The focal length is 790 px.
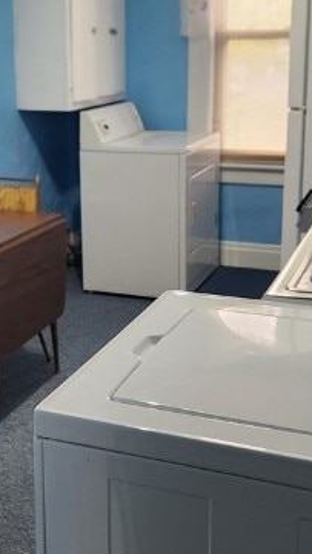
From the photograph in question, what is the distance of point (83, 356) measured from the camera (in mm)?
3626

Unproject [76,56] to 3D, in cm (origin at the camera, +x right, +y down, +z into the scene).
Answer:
(-43, -120, 421)

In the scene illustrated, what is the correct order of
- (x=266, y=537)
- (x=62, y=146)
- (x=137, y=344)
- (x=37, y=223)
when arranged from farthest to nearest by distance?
(x=62, y=146)
(x=37, y=223)
(x=137, y=344)
(x=266, y=537)

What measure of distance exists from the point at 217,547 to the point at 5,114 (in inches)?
137

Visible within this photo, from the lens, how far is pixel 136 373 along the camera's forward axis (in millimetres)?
1144

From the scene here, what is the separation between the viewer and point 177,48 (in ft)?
15.5

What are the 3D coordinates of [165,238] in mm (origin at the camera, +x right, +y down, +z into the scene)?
(48, -207, 4227)

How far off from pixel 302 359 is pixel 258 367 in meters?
0.07

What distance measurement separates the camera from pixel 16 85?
425cm

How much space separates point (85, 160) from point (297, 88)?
1352mm

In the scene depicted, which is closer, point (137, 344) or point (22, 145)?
point (137, 344)

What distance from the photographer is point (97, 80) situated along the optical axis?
449 centimetres

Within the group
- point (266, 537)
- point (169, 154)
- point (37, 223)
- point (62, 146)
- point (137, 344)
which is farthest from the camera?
point (62, 146)

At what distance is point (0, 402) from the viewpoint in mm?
3174

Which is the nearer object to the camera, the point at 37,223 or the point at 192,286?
the point at 37,223

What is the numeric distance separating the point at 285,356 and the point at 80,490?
349 millimetres

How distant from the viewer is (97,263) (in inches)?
174

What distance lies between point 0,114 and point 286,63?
66.0 inches

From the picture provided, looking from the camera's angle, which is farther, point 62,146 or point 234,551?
point 62,146

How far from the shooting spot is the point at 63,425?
1.05m

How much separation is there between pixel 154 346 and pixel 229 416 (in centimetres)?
25

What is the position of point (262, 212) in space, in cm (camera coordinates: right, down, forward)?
(64, -39, 482)

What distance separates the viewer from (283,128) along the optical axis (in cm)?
466
